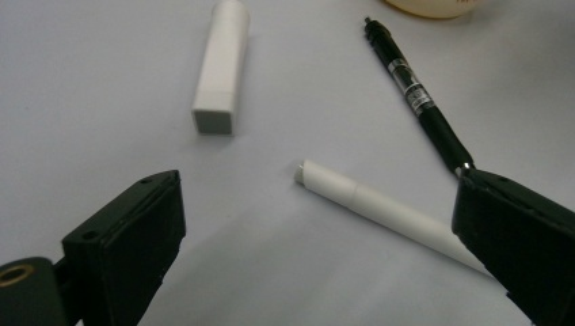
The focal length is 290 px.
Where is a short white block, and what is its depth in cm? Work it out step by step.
Pixel: (220, 65)
Edge pixels: (202, 64), (241, 71)
Apparent size = √((241 - 202)² + (71 - 64)²) = 40 px
Actual size ≈ 2.0 cm
Depth = focal length · actual size / apparent size = 290 · 2.0 / 40 = 14.5 cm
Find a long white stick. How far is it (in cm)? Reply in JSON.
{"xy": [380, 207], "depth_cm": 13.1}
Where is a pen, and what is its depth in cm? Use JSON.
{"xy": [418, 94], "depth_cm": 17.5}
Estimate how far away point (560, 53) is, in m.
0.23
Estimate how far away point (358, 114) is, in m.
0.17
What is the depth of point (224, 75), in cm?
14.9
